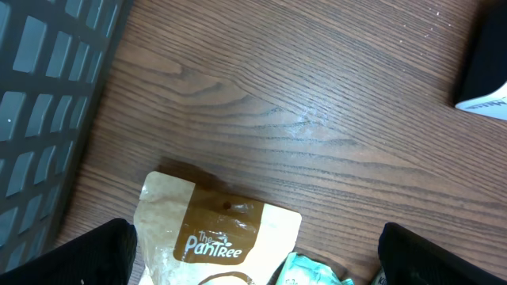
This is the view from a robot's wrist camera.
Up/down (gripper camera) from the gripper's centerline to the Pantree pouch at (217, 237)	down
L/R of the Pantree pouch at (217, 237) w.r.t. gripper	left
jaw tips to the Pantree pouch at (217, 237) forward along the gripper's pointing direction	0.097 metres
